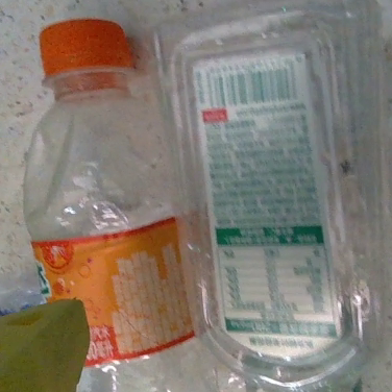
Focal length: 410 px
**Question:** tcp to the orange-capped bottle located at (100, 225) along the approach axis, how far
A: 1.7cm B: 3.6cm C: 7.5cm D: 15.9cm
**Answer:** B

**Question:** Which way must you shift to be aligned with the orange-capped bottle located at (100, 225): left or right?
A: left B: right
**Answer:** A

